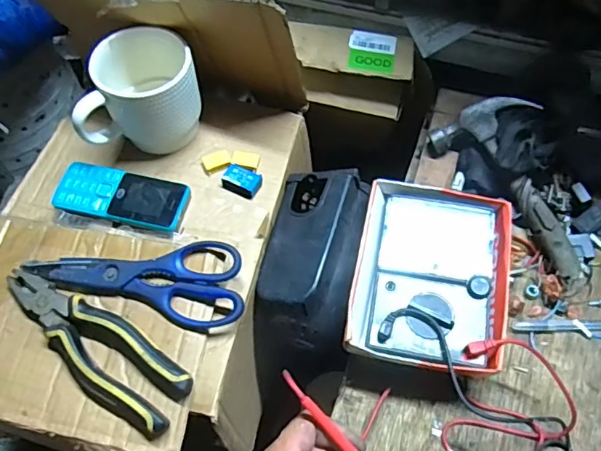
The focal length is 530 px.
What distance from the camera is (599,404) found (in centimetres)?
46.5

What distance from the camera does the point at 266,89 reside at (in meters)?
0.587

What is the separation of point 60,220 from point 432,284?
14.02 inches

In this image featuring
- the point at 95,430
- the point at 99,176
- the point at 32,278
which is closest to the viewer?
the point at 95,430

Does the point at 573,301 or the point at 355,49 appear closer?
the point at 573,301

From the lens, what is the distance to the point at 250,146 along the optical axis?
562 millimetres

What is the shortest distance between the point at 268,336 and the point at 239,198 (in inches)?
5.45

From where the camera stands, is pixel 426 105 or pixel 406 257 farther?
pixel 426 105

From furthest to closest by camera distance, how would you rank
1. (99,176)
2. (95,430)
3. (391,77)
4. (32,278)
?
(391,77) → (99,176) → (32,278) → (95,430)

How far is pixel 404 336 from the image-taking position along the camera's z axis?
1.454ft

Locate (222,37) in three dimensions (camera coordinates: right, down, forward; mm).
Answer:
(-75, -180, 504)

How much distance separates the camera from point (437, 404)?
470 mm

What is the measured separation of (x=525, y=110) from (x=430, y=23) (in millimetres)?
158

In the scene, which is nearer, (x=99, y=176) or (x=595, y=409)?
(x=595, y=409)

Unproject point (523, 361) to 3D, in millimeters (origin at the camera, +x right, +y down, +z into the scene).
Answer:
(207, 126, 489)

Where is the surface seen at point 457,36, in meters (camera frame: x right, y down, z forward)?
(0.179, -0.216, 0.601)

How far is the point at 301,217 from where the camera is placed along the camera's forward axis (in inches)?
20.17

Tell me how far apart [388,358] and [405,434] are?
75 millimetres

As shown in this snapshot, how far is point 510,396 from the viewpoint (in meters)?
0.472

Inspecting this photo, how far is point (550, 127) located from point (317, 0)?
31.3 cm

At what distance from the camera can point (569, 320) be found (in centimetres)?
49.8

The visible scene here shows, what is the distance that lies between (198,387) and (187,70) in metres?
0.285

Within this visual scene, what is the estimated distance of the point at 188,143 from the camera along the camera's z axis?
1.823 ft
